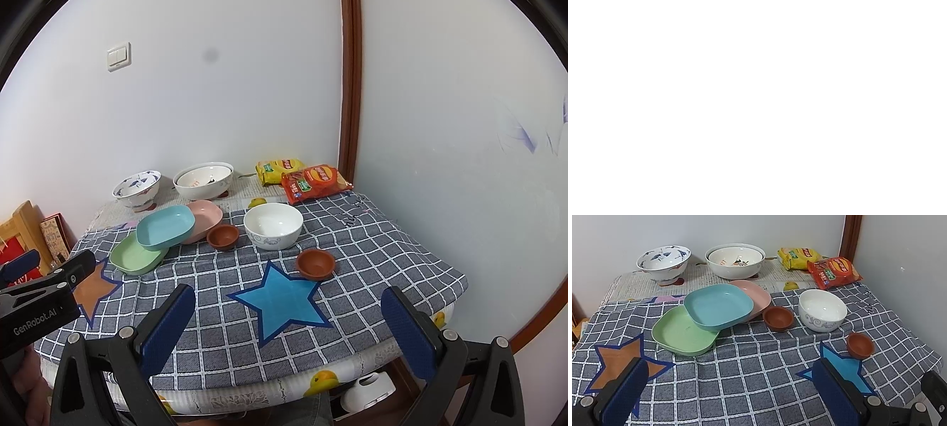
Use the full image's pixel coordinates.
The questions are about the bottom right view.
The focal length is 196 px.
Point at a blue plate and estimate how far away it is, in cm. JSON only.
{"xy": [718, 306], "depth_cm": 46.1}
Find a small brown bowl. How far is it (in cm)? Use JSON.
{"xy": [778, 317], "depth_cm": 46.1}
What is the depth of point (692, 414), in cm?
28.1
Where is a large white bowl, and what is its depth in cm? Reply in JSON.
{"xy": [734, 261], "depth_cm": 69.7}
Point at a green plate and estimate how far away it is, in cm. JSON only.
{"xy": [683, 333], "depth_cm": 42.8}
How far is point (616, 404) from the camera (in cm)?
6.7
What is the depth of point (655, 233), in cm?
63.6
